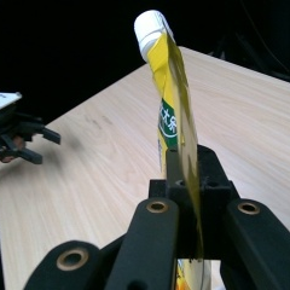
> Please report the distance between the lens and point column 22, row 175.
0.589 m
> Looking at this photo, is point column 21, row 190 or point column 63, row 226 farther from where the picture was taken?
Point column 21, row 190
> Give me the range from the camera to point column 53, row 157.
0.594 m
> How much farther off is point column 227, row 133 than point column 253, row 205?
0.388 m
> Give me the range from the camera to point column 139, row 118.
0.583 m
